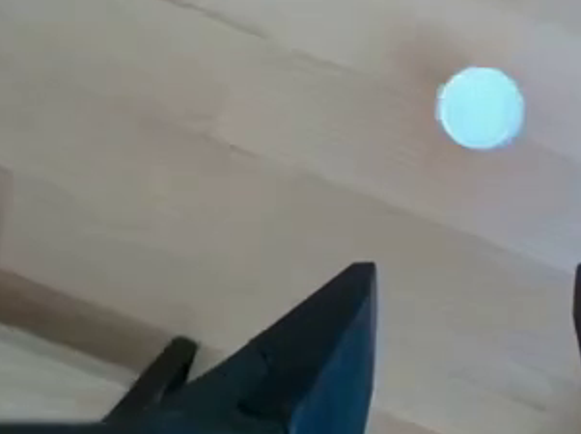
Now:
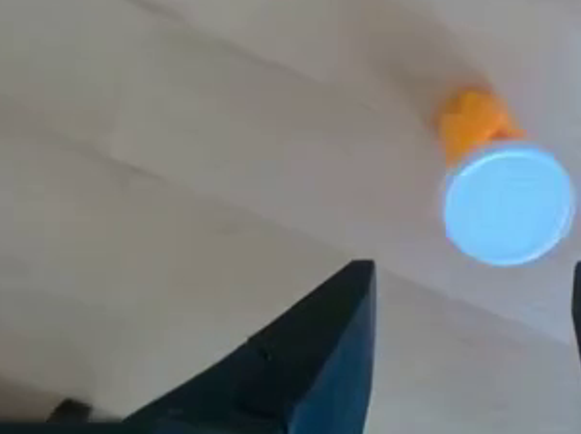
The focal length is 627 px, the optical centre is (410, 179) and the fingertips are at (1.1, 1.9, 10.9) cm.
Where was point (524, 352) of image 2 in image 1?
[532, 280]
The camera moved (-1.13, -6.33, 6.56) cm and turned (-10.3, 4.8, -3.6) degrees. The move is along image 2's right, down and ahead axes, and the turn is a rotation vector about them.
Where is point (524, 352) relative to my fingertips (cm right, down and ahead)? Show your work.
In image 1: (532, 280)
Lens distortion: small
Without the rotation = (532, 280) rotated by (10.3, -4.8, 3.6) degrees = (474, 172)
Disparity in y = 172 − 352 = -180 px
Pixels from centre = 172 − 179 = -7 px
Depth = (focal length × move down − pixels from centre × move ahead) ÷ disparity = (627 × (-6.33) − (-7) × 6.56) ÷ (-180) = (-3968.91 − (-45.92)) ÷ (-180) = -3922.99 ÷ (-180) = 21.8 cm
Right of the camera = (x − centre x) × depth ÷ focal length = (524 − 410) × 21.8 ÷ 627 = 4.0 cm
Down from the camera = (y − centre y) × depth ÷ focal length = (352 − 179) × 21.8 ÷ 627 = 6.0 cm
Offset = (right, down, depth) − fingertips = (4.0, 6.0, 21.8) − (1.1, 1.9, 10.9) = (2.9, 4.1, 10.9) cm
Would closing now pinch that exact spot? no
